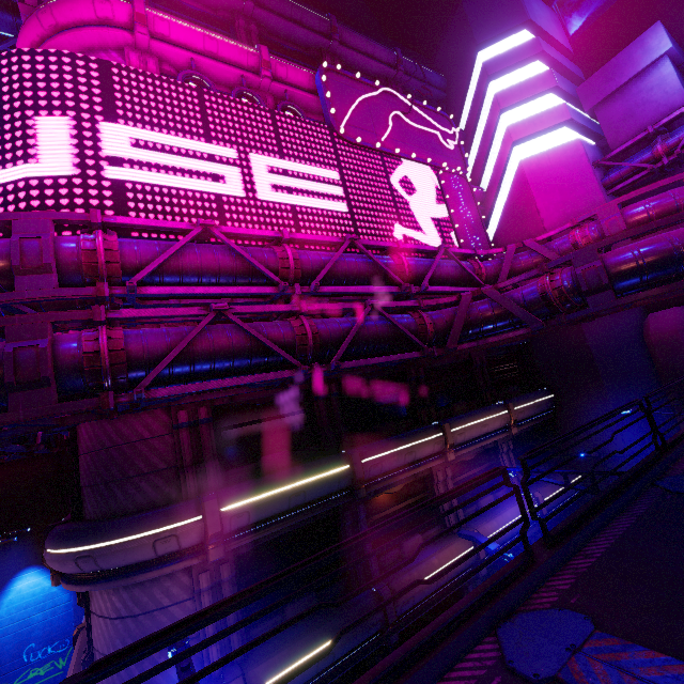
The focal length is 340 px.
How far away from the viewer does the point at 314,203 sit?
46.1 ft

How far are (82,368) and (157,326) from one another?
428 cm

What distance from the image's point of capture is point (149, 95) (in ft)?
38.1

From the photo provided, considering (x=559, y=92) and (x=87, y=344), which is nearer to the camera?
(x=87, y=344)

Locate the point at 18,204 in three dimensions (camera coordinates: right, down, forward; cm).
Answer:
(-888, -377, 940)

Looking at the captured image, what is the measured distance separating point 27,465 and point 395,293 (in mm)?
21540

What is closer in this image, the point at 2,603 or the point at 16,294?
the point at 16,294

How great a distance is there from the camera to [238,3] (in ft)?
55.2

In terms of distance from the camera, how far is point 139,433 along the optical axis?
417 inches

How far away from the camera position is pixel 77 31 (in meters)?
12.7

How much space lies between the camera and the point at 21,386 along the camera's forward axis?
21.9 feet

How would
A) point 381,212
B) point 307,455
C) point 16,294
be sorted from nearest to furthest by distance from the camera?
point 16,294
point 307,455
point 381,212

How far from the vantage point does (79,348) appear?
24.1 ft

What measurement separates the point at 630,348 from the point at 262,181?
2023 cm

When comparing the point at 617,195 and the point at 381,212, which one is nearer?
the point at 381,212

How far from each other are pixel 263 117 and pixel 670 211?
55.4 feet

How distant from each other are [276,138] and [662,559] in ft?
53.0

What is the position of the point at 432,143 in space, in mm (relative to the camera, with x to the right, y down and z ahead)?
(5269, -11567, 19953)

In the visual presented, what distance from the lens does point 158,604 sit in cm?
969

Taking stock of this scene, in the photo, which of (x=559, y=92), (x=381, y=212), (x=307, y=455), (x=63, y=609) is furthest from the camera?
(x=559, y=92)

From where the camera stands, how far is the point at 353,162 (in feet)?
52.4

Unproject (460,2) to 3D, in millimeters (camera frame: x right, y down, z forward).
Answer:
(8115, -23316, 23500)

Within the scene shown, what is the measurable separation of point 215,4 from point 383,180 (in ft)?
38.7
